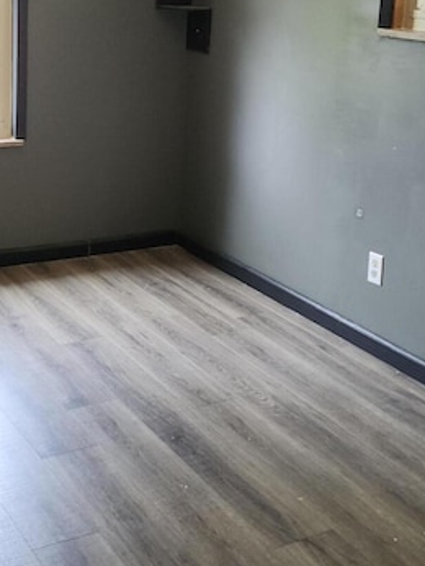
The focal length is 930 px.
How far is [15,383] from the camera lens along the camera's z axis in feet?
10.6

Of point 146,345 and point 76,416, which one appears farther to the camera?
point 146,345

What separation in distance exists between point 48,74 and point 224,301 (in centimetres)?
133

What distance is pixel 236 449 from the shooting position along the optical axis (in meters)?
2.94

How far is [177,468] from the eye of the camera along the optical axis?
280cm

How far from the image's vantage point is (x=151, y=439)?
295 cm

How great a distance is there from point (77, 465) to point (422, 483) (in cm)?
101

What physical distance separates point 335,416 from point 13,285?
1.66 meters

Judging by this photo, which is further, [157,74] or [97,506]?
[157,74]

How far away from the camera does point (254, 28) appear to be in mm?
4107

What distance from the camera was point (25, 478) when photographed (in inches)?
106

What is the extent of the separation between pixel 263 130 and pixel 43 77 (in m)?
1.05

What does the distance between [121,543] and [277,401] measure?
3.20ft

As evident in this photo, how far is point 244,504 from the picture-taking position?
8.74 ft

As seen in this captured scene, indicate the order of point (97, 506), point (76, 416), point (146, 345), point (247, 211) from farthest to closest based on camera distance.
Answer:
point (247, 211), point (146, 345), point (76, 416), point (97, 506)

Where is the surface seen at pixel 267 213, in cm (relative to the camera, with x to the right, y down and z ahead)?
(24, -32, 421)

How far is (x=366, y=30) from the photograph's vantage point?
11.5 ft

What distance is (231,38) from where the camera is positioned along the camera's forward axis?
427 cm

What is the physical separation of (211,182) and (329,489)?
212 cm

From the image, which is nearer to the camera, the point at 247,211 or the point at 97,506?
the point at 97,506

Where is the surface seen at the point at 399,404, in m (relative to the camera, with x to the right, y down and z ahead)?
(0.63, 0.41, 3.32)

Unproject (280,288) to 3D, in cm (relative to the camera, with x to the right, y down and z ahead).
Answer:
(29, 2, 416)

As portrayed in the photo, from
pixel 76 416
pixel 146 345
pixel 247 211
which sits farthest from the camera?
pixel 247 211
